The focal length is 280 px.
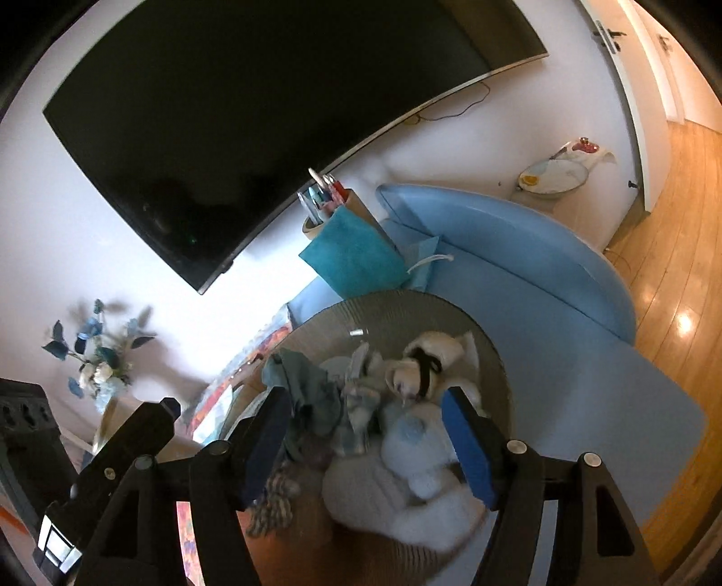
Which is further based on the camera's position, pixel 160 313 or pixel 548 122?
pixel 548 122

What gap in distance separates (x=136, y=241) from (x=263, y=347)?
1.097 ft

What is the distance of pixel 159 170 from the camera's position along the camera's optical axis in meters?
0.278

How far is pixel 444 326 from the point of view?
0.204m

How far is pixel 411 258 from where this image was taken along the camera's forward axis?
0.376 metres

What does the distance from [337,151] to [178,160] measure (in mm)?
240

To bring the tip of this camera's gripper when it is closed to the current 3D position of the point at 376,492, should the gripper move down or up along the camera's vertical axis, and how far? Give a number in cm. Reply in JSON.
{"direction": "down", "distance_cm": 7.6}

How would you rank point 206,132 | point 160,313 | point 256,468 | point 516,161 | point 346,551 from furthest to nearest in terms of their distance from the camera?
1. point 516,161
2. point 160,313
3. point 206,132
4. point 346,551
5. point 256,468

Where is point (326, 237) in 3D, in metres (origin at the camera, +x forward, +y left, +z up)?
(0.345, 0.049, 0.106)

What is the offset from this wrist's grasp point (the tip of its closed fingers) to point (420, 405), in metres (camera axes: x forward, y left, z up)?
(0.041, -0.035, -0.019)

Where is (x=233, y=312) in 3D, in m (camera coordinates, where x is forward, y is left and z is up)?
(0.521, 0.264, 0.014)

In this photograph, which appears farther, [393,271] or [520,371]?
[393,271]

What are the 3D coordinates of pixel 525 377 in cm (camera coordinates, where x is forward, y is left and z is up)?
(19.4, -13.0, -4.7)

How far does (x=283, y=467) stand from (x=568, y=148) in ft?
3.456

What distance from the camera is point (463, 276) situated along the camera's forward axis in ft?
1.016

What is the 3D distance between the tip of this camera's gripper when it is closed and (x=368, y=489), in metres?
0.082

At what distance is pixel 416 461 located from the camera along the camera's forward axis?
15.2 centimetres

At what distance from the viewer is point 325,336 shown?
28.4 cm

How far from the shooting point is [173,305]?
0.465 meters

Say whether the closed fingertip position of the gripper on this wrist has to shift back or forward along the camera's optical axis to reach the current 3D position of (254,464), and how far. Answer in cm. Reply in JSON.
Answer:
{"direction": "back", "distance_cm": 5.8}

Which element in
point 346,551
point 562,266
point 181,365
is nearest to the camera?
point 346,551

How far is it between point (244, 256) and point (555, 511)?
1.840ft

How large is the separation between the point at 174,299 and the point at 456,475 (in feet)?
1.821

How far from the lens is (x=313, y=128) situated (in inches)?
13.00

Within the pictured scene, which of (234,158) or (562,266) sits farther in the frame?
(234,158)

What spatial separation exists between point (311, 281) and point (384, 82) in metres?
0.401

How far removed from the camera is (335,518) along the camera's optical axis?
16.5 centimetres
